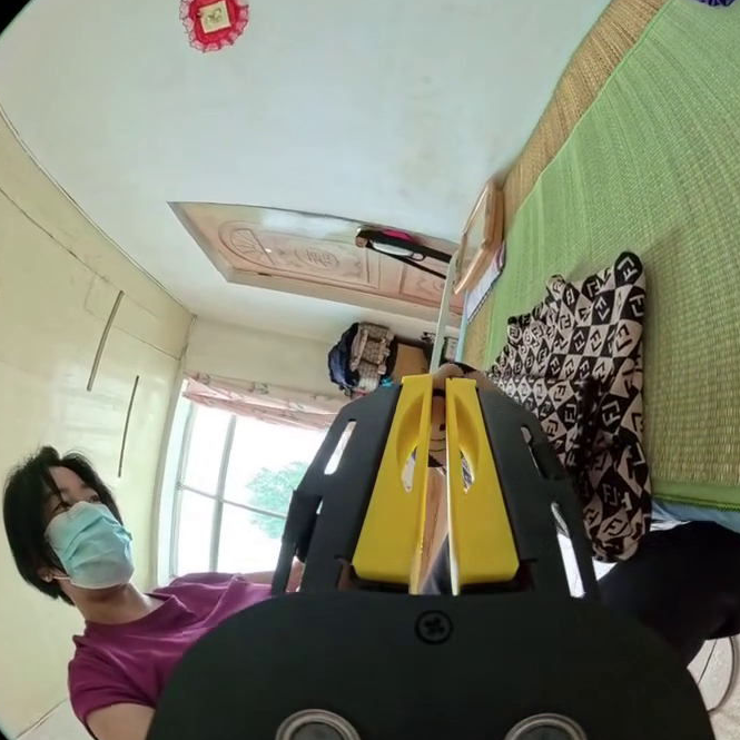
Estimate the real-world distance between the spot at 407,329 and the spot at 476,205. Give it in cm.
Looks like 159.4 cm.
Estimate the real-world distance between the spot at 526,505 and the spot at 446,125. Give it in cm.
Looks like 113.7 cm.
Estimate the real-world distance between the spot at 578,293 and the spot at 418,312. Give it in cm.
Looks like 205.4 cm.
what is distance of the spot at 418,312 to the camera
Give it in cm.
That's 241.1 cm.
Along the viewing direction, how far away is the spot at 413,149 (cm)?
Close to 96.3 cm.
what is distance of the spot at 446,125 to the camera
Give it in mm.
820 mm from the camera.
